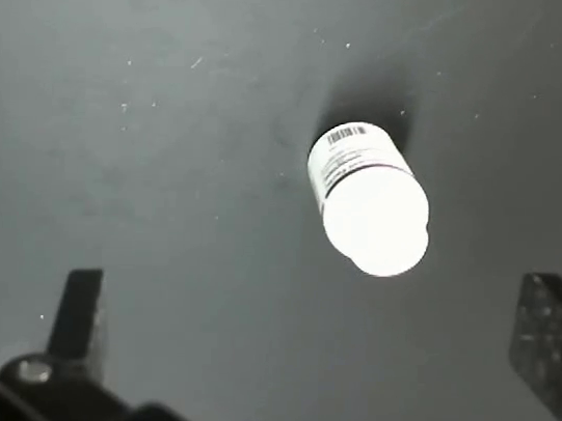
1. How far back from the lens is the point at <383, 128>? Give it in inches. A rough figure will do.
19 in, roughly.
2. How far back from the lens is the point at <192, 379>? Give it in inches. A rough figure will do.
22 in, roughly.
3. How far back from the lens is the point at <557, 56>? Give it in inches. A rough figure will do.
19 in, roughly.
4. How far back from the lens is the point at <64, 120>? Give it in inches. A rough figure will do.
18 in, roughly.
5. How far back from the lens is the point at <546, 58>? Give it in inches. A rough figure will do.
19 in, roughly.
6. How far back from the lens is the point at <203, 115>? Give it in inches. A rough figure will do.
18 in, roughly.
